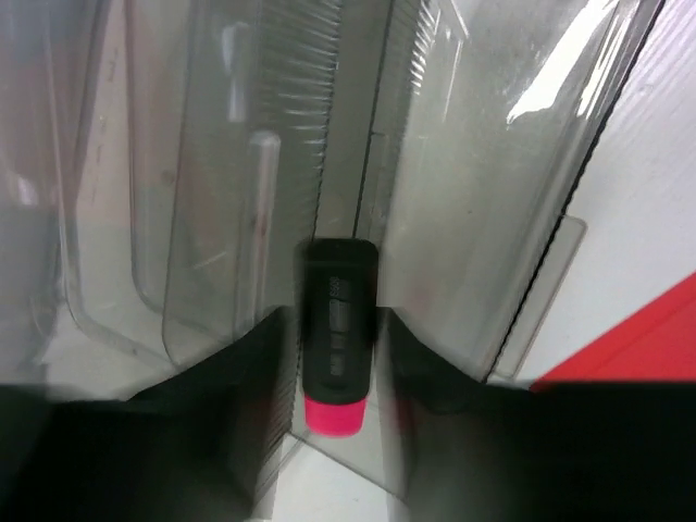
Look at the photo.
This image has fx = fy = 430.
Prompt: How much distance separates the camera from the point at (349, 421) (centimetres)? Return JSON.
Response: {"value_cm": 15.2}

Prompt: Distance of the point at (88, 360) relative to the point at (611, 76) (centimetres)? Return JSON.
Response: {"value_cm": 53.6}

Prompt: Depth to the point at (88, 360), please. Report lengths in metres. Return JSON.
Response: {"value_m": 0.470}

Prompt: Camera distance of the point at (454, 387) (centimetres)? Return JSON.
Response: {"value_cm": 7.8}

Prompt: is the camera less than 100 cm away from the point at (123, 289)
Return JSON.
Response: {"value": true}

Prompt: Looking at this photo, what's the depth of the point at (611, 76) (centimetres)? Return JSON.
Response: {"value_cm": 21.2}

